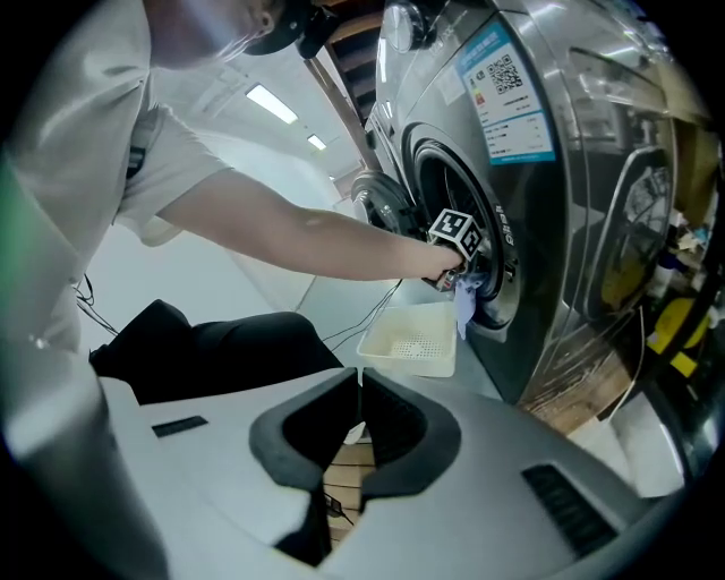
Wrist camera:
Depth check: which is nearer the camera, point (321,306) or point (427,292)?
Point (427,292)
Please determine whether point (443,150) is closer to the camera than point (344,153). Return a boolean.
True
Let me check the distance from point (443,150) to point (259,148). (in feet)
10.0 feet
